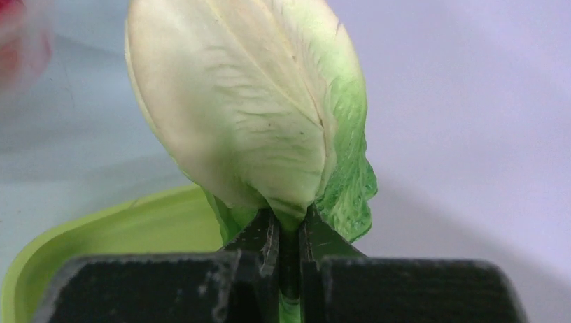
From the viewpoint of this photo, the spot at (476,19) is 48.4 centimeters away.
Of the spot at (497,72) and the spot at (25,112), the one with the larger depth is the spot at (497,72).
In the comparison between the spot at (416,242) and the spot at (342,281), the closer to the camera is the spot at (342,281).
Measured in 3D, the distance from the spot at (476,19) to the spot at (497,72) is 9.4 centimeters.
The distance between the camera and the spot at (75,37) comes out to 41.9 centimeters.
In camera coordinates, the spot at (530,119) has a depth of 46.0 centimeters.
